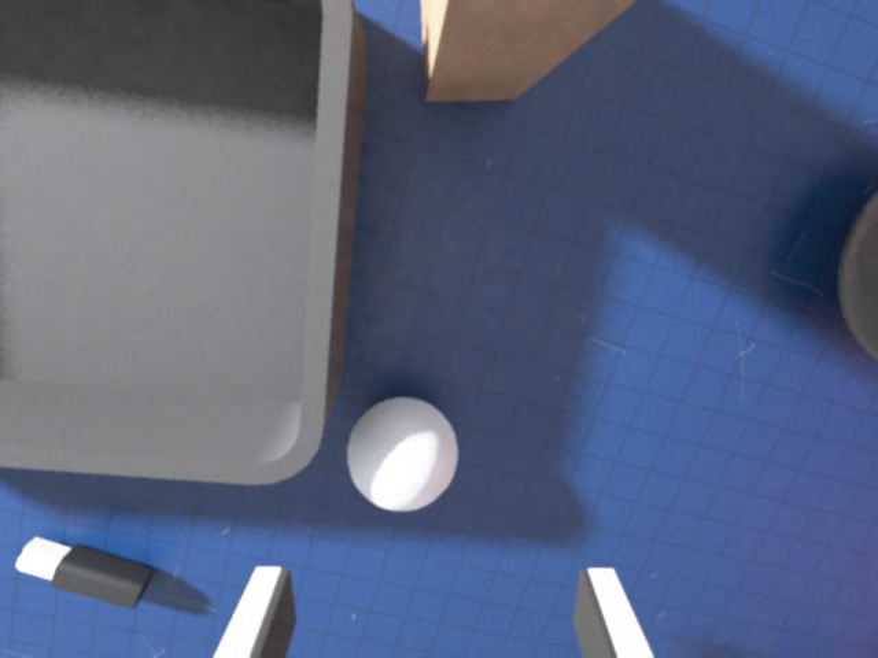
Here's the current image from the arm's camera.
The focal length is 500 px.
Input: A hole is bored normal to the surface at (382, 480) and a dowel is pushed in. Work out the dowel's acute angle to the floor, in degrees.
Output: approximately 70 deg
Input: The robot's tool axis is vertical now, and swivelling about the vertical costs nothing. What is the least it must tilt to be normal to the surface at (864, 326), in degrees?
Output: approximately 45 deg
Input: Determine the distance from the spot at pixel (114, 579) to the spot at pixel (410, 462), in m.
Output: approximately 0.15 meters
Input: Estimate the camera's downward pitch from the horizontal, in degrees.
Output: approximately 74 deg
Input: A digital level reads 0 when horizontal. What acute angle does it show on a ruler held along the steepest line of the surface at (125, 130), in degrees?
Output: approximately 0 deg
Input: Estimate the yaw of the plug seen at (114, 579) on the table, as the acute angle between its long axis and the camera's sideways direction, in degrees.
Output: approximately 25 deg
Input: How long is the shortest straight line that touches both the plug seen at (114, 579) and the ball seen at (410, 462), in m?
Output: approximately 0.11 meters
